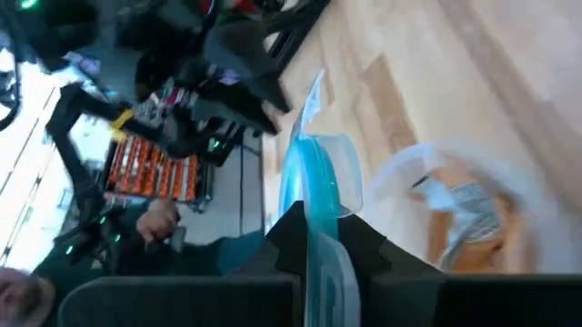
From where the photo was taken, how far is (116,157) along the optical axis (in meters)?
3.301

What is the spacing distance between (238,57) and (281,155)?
11.94 inches

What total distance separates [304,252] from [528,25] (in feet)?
0.781

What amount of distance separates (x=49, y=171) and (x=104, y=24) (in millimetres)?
4318

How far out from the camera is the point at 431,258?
9.04 inches

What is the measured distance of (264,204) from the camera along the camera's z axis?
1.774ft

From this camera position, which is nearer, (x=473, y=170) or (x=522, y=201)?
(x=522, y=201)

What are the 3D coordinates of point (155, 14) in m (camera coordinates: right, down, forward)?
(-0.099, -0.112, 0.219)

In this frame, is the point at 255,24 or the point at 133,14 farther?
the point at 255,24

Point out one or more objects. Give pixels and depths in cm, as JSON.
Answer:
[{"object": "round teal-rimmed lid", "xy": [313, 204], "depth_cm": 9.1}]

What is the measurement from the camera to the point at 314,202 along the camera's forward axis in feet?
0.299

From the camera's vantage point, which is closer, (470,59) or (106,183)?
(470,59)

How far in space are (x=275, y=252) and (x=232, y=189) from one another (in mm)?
3085

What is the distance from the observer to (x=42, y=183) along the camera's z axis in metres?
3.447

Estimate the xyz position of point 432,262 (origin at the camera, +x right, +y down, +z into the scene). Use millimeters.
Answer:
(112, 76, 228)

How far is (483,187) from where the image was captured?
0.676 ft

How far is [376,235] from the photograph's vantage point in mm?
76

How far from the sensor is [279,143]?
532 mm
